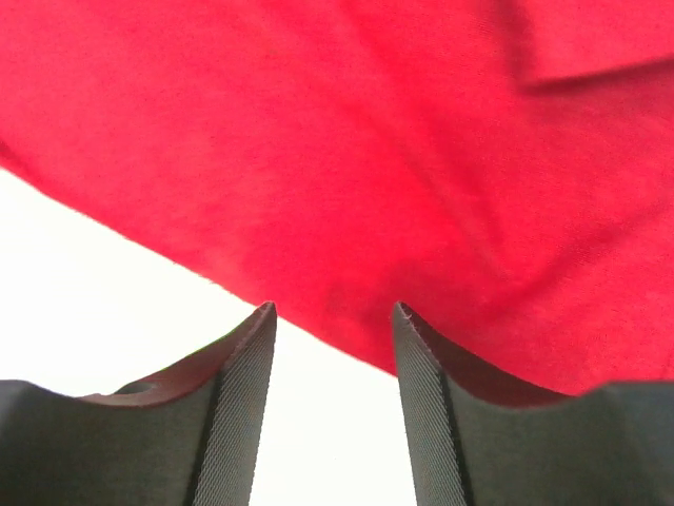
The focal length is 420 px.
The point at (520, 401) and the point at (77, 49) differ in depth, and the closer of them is the point at (520, 401).
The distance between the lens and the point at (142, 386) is 7 cm.
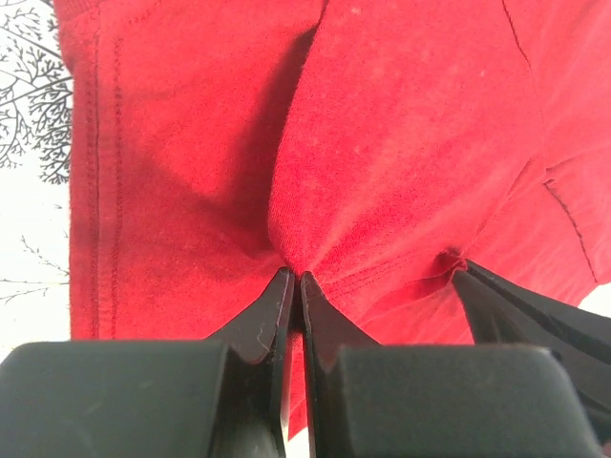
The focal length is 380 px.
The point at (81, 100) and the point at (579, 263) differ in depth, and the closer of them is the point at (81, 100).
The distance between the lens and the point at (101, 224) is 14 cm.
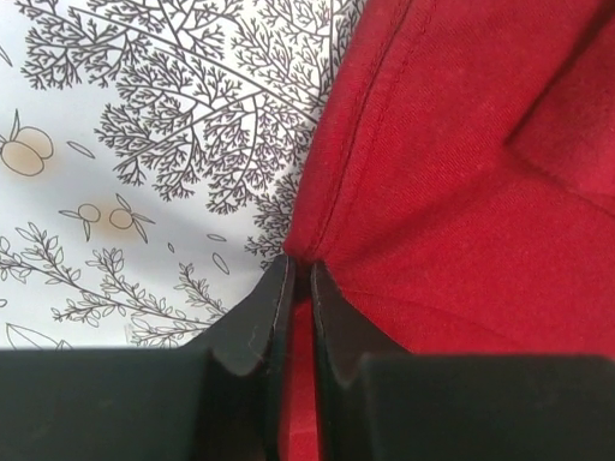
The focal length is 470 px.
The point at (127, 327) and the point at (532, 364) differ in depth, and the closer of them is the point at (532, 364).
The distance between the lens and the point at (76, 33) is 11 cm.
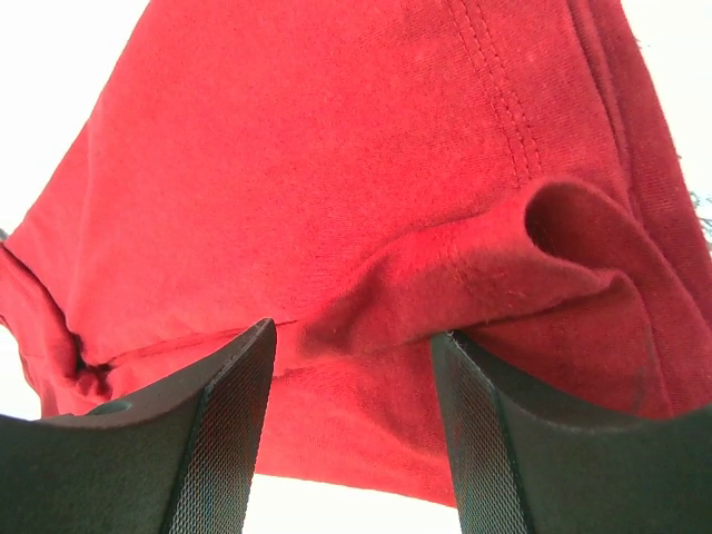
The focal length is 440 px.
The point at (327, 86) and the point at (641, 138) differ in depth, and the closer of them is the point at (641, 138).
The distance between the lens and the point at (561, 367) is 12 cm.
